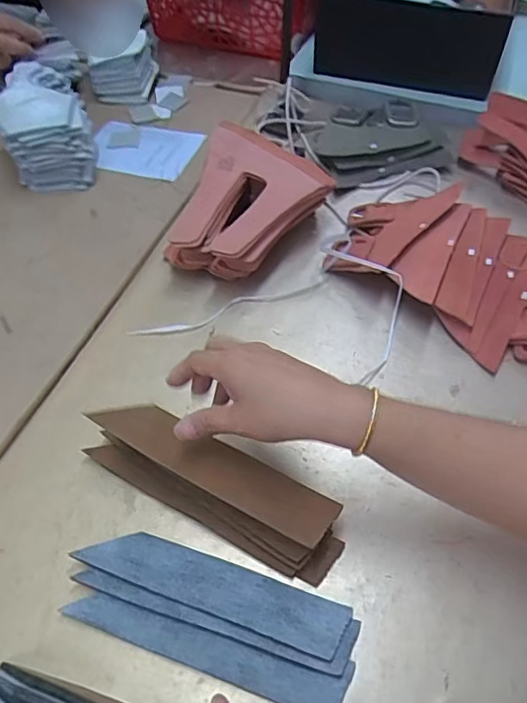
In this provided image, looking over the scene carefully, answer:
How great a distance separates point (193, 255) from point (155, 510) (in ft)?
0.83

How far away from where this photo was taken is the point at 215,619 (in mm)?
374

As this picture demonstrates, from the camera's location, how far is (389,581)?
39.9 centimetres

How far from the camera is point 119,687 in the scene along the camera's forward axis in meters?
0.36

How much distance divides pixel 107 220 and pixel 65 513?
348 mm

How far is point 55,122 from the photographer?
2.007ft

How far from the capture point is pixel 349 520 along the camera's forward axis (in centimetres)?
42.6

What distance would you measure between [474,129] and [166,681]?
2.267ft

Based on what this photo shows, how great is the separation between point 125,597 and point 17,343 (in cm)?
27.4

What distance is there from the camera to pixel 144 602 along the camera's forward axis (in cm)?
38.5

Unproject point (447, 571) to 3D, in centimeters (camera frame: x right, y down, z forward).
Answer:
(13.7, 16.4, 40.2)

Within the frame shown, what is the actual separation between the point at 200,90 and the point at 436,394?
1.925 ft

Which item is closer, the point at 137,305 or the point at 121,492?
the point at 121,492

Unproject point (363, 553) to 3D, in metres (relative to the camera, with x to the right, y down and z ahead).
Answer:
(0.076, 0.154, 0.411)

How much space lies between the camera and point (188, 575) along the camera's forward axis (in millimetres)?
394

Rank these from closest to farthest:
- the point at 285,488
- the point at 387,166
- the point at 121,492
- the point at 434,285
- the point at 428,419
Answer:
the point at 428,419, the point at 285,488, the point at 121,492, the point at 434,285, the point at 387,166

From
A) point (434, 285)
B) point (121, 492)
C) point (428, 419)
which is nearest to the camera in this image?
point (428, 419)

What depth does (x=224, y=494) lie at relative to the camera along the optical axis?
15.77 inches

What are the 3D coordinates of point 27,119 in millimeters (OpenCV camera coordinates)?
(-272, -267, 623)

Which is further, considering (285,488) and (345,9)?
(345,9)

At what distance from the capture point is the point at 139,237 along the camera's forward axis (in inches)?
24.43

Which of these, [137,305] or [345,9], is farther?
[345,9]

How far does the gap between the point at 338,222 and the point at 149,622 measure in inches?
17.73
